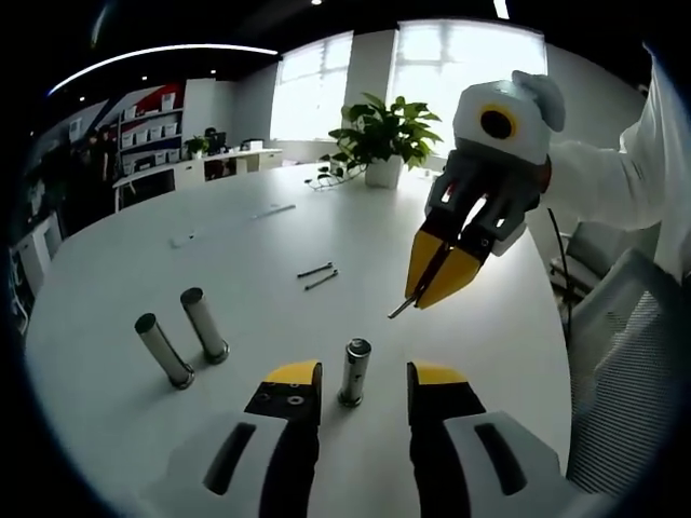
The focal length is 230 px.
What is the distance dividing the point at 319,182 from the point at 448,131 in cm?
196.7

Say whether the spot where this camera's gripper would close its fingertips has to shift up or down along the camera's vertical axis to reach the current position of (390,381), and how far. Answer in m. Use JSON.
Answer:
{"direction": "down", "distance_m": 0.035}

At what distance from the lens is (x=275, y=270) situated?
28.0 centimetres

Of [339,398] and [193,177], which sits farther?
[193,177]

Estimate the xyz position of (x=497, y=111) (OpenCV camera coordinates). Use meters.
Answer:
(0.089, -0.099, 0.104)

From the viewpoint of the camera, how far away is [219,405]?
0.120 meters

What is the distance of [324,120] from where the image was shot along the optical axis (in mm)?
2829

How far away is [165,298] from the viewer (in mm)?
198

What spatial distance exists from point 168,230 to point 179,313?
0.289m

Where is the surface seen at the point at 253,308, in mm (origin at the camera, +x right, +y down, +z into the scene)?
(-110, 46, 216)

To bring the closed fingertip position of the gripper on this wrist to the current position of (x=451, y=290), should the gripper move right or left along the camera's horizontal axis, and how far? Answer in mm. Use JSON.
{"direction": "right", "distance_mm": 54}

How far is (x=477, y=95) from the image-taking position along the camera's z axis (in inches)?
4.18

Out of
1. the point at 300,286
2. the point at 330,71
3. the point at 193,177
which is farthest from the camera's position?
the point at 330,71

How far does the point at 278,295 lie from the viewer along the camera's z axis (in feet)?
0.784

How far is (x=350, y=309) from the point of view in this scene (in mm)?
233

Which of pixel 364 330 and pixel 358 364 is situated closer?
pixel 358 364

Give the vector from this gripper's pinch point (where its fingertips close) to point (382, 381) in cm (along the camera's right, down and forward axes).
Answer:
(1.5, 3.4, 4.7)

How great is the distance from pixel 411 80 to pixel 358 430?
2.890 meters

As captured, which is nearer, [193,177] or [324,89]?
[193,177]

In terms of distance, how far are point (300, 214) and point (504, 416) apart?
47.7 centimetres

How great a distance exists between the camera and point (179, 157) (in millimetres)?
3240

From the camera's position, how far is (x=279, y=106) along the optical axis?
3201 millimetres

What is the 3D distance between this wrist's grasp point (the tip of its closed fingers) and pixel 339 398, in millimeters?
53

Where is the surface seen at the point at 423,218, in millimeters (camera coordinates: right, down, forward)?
(154, -110, 531)

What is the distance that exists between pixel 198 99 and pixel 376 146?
17.191 ft

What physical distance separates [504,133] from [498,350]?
0.200 m

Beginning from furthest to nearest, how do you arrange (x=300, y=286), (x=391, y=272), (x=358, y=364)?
(x=391, y=272)
(x=300, y=286)
(x=358, y=364)
